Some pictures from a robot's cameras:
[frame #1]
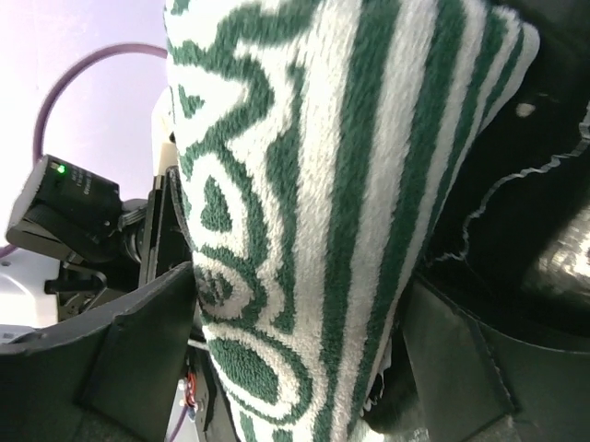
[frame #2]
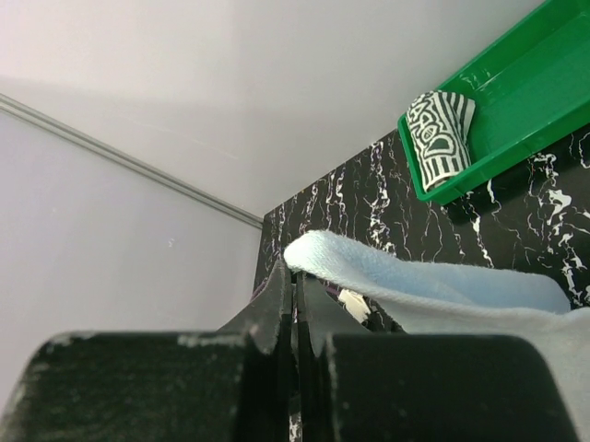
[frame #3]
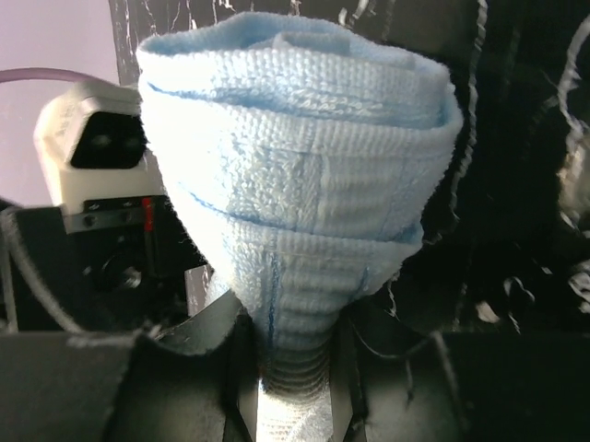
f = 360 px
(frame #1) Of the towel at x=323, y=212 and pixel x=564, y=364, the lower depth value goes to pixel x=564, y=364.
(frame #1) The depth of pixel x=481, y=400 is 8.0 cm.
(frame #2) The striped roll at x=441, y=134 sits 64.9 cm from the camera.
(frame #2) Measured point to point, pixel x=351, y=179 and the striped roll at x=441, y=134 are 33.4 cm apart.
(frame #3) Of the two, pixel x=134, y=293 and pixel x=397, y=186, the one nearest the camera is pixel x=397, y=186.
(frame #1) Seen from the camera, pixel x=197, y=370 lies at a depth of 44.6 cm.
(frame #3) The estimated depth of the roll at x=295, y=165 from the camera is 7.4 cm.
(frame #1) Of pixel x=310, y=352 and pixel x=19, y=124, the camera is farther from pixel x=19, y=124.
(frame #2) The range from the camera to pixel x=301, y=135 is 93.8 cm.
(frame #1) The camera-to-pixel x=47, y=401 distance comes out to 6.1 cm.
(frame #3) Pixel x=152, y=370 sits 3.9 cm from the camera.
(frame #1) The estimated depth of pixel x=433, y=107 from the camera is 8.6 cm.
